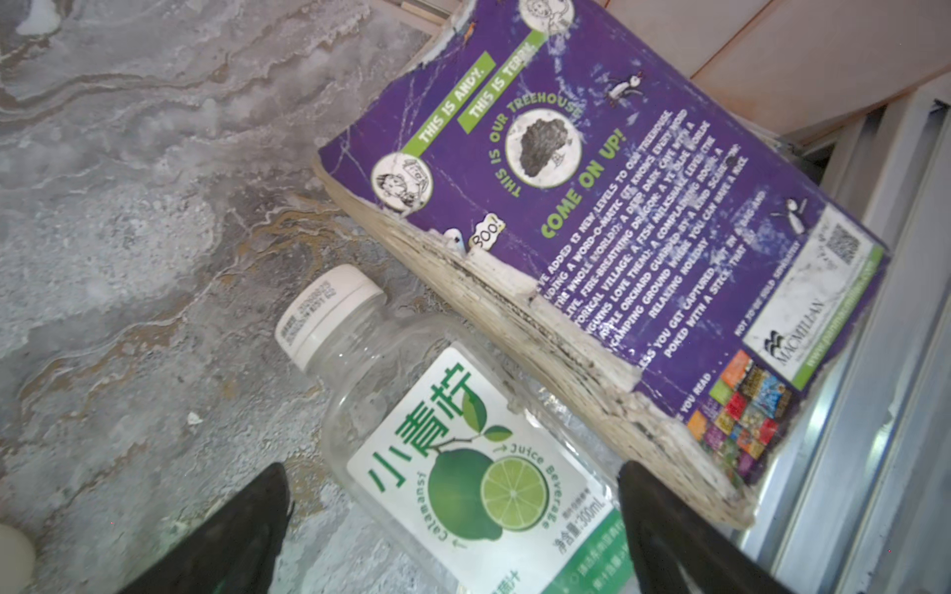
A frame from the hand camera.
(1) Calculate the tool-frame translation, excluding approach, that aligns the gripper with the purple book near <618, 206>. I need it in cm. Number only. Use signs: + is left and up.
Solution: [-6.2, 5.8]
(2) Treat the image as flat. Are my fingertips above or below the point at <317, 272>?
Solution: below
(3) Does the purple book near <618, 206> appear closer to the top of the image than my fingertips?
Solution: yes
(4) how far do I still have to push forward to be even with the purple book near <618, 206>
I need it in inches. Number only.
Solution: 2.6
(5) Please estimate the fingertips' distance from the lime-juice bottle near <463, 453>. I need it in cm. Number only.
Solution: 1.4
